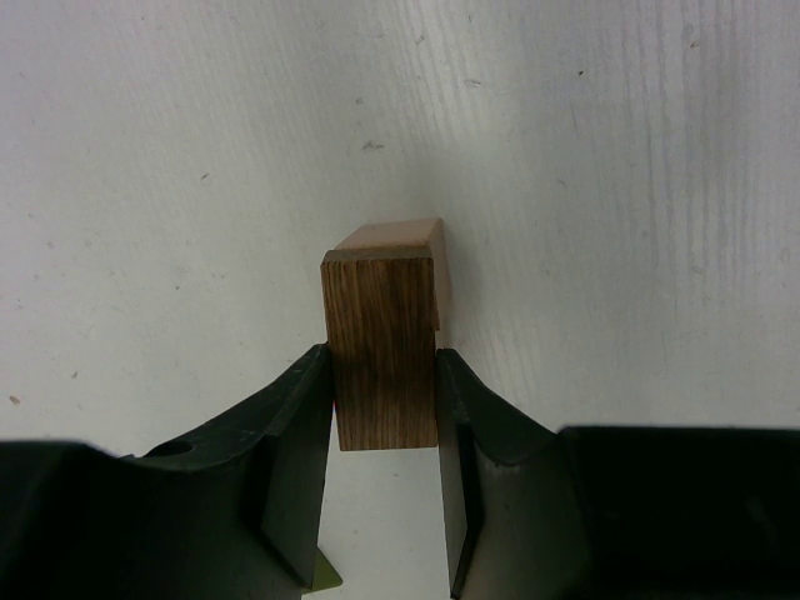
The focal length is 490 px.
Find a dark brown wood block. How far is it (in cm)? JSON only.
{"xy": [379, 326], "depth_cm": 13.2}
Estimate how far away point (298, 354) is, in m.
0.20
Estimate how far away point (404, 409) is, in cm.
14.1
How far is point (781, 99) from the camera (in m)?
0.13
